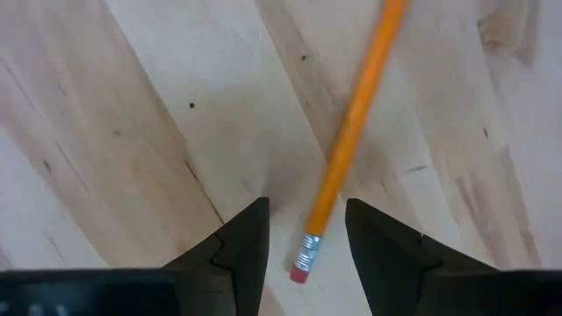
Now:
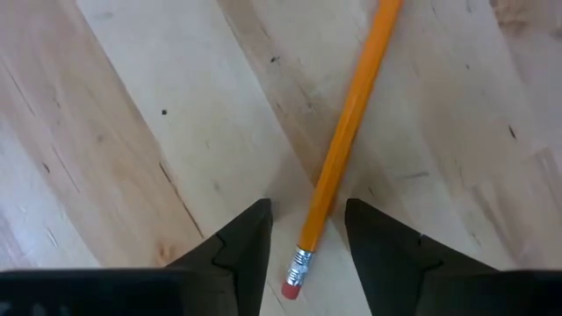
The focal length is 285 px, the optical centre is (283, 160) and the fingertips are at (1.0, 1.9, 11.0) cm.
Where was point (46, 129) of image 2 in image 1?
[51, 126]
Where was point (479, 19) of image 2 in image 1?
[468, 37]
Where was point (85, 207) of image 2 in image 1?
[95, 207]
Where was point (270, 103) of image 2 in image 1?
[299, 99]
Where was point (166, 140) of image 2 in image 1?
[193, 134]
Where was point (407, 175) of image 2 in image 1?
[408, 168]
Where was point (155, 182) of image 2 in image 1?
[180, 179]
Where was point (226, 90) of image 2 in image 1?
[257, 86]
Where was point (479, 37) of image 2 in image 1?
[467, 51]
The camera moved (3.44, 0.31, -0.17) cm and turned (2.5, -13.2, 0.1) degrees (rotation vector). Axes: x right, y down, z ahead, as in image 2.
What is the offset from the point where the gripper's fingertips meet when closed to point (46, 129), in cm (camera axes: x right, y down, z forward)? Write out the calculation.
In image 1: (51, 126)
Lens distortion: small
Corrected for the turn = (51, 126) rotated by (-2.5, 13.2, -0.1) degrees = (145, 143)
Parallax in x = 145 − 46 = 99 px
Pixels from centre = 145 − 283 = -138 px
Depth = (focal length × move right − pixels from centre × move ahead) / parallax = (285 × 3.44 − (-138) × (-0.17)) / 99 = (980.4 − 23.46) / 99 = 956.94 / 99 = 9.7 cm
Right of the camera = (x − centre x) × depth / focal length = (46 − 283) × 9.7 / 285 = -8.1 cm
Down from the camera = (y − centre y) × depth / focal length = (129 − 160) × 9.7 / 285 = -1.1 cm
From the fingertips = (right, down, depth) − fingertips = (-8.1, -1.1, 9.7) − (1.0, 1.9, 11.0) = (-9.1, -3.0, -1.3) cm
Between the fingers? no
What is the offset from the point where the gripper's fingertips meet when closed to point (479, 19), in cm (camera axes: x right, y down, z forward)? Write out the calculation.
In image 1: (468, 37)
Lens distortion: small
Corrected for the turn = (468, 37) rotated by (-2.5, 13.2, -0.1) degrees = (574, 27)
Parallax in x = 574 − 479 = 95 px
Pixels from centre = 574 − 283 = 291 px
Depth = (focal length × move right − pixels from centre × move ahead) / parallax = (285 × 3.44 − 291 × (-0.17)) / 95 = (980.4 − (-49.47)) / 95 = 1029.87 / 95 = 10.8 cm
Right of the camera = (x − centre x) × depth / focal length = (479 − 283) × 10.8 / 285 = 7.4 cm
Down from the camera = (y − centre y) × depth / focal length = (19 − 160) × 10.8 / 285 = -5.3 cm
From the fingertips = (right, down, depth) − fingertips = (7.4, -5.3, 10.8) − (1.0, 1.9, 11.0) = (6.4, -7.2, -0.2) cm
Between the fingers? no
